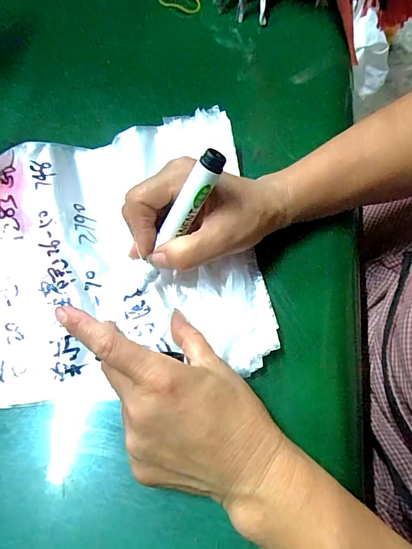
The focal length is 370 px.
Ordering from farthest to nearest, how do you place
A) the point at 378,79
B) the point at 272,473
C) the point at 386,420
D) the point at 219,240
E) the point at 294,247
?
the point at 378,79
the point at 386,420
the point at 294,247
the point at 219,240
the point at 272,473

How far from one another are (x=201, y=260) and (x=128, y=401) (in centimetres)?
9.5

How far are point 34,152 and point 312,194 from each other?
23.1 cm

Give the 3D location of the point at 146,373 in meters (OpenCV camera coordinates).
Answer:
(-0.032, 0.054, 0.205)

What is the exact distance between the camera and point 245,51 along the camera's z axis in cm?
49.7

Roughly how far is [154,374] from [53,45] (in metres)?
0.658

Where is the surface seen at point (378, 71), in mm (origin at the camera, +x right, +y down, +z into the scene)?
(342, -402, 741)

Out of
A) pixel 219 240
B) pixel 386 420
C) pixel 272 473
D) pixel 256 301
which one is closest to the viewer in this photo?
pixel 272 473

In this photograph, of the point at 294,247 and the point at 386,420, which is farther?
the point at 386,420

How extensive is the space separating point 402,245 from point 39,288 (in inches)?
14.16

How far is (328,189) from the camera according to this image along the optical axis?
27.9 centimetres

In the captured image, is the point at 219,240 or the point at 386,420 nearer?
the point at 219,240

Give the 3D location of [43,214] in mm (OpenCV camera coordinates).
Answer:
(-129, -48, 296)

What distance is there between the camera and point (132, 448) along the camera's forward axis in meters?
0.210

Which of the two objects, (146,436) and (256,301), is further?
(256,301)

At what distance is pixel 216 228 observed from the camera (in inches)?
9.44

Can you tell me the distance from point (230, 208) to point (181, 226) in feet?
0.112

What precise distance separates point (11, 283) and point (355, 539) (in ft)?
0.900

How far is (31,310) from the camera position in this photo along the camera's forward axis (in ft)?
0.913

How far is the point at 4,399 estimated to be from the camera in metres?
0.257

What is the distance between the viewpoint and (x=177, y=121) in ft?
1.036

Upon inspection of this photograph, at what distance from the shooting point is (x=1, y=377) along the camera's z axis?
0.259 metres

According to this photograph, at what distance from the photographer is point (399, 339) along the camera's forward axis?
0.333 meters
